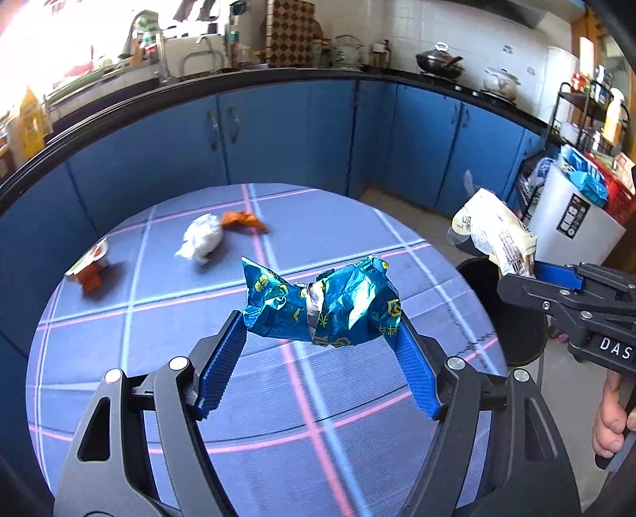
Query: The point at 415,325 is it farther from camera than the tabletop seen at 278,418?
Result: yes
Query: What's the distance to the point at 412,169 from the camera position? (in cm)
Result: About 135.1 centimeters.
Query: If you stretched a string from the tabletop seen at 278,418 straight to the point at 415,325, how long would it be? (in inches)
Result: My estimate is 5.8 inches.
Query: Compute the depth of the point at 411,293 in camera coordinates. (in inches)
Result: 9.5 inches.
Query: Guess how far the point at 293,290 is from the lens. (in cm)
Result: Roughly 10.7 centimeters from the viewpoint.
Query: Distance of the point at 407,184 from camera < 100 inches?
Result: yes
